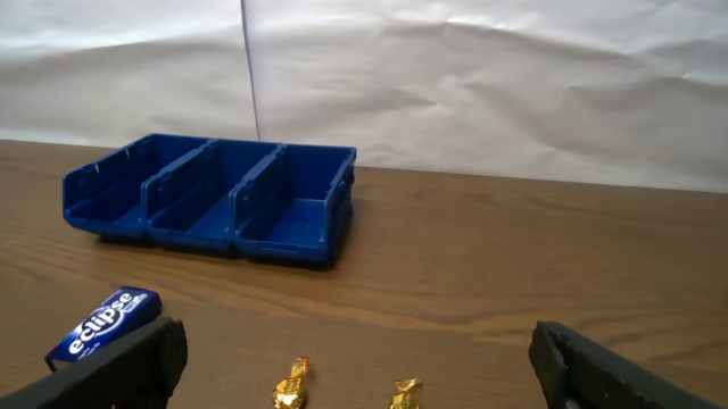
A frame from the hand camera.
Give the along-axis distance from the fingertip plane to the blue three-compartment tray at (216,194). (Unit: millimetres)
Depth-wise, along the approach, the blue three-compartment tray at (216,194) lies in front of the fingers by 367 mm.

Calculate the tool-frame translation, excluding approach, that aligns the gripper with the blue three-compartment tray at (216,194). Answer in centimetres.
To line the gripper up with the blue three-compartment tray at (216,194) in its own frame, it should move 20.1 cm to the left and 14.5 cm down.

